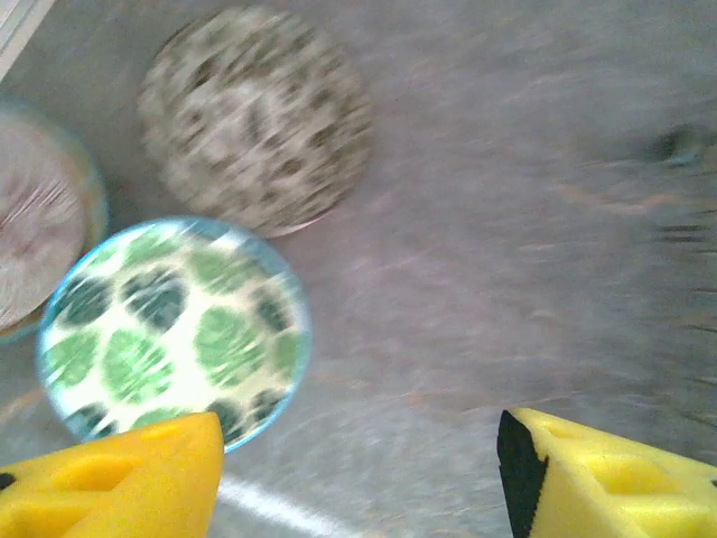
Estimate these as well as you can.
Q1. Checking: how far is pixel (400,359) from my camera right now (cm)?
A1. I'd estimate 32.4cm.

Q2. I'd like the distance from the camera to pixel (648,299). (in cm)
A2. Approximately 37.5cm.

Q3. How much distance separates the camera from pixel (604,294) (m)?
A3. Depth: 0.365m.

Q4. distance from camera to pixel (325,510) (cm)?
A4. Roughly 31.0cm from the viewpoint.

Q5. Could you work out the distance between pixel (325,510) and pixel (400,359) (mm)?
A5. I get 119mm.

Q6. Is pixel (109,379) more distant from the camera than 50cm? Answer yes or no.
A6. No

